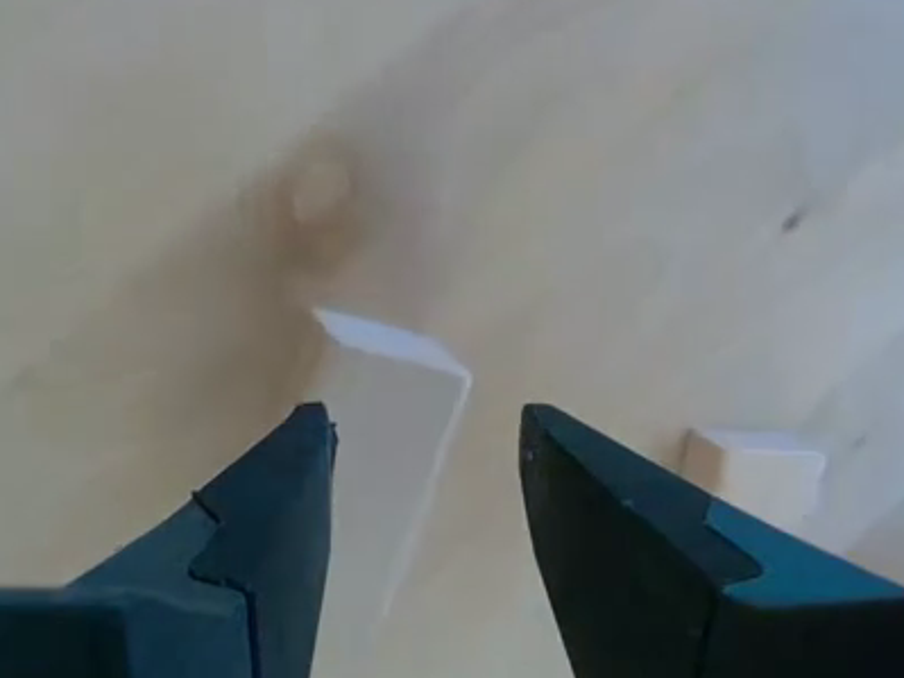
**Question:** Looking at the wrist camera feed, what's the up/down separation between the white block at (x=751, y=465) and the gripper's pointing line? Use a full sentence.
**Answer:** Aligning the fingers with the white block at (x=751, y=465), as seen in the wrist camera, takes a vertical move of 4.6 cm down.

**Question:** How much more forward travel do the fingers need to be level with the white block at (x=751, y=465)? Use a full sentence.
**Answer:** The along-axis distance from the fingertips to the white block at (x=751, y=465) works out to 6.8 cm.

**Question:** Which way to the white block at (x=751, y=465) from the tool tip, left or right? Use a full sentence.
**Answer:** Relative to the gripper, the white block at (x=751, y=465) is on the right.

